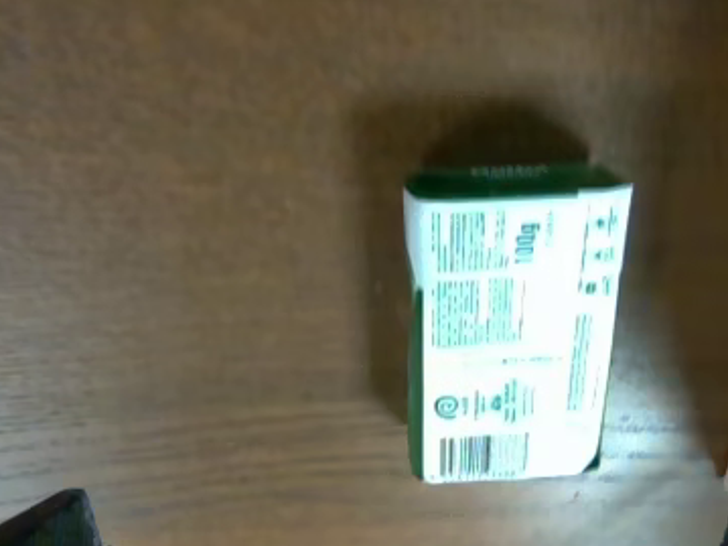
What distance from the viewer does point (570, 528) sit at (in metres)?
0.233

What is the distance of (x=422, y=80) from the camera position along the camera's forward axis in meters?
0.173

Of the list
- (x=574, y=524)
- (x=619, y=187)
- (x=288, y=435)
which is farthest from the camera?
(x=574, y=524)

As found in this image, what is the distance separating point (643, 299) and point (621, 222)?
0.049 metres

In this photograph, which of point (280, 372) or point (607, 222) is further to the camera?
point (280, 372)

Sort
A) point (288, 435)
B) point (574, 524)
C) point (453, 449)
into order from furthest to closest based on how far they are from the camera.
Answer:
1. point (574, 524)
2. point (288, 435)
3. point (453, 449)

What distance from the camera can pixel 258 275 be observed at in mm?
191

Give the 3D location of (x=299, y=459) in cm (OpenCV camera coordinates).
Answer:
(-2.1, 6.0, 21.4)

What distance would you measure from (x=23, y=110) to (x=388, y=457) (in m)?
0.144

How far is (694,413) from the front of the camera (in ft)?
0.713

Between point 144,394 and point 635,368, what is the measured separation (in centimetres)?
15.5

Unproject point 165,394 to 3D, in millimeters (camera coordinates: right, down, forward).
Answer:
(-59, 37, 203)

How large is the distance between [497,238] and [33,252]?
12.4cm

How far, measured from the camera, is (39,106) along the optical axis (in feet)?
0.565

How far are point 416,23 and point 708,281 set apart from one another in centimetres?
12.0

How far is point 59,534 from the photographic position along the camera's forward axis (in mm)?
88

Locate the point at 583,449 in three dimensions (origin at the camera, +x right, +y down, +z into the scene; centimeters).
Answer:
(6.4, 5.2, 18.7)

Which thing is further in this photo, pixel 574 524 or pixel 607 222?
pixel 574 524

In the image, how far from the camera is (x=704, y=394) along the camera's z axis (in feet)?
0.704

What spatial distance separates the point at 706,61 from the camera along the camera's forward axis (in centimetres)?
17.4

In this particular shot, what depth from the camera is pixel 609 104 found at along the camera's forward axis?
6.99 inches

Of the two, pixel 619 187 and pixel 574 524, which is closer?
pixel 619 187

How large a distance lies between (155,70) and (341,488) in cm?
13.9
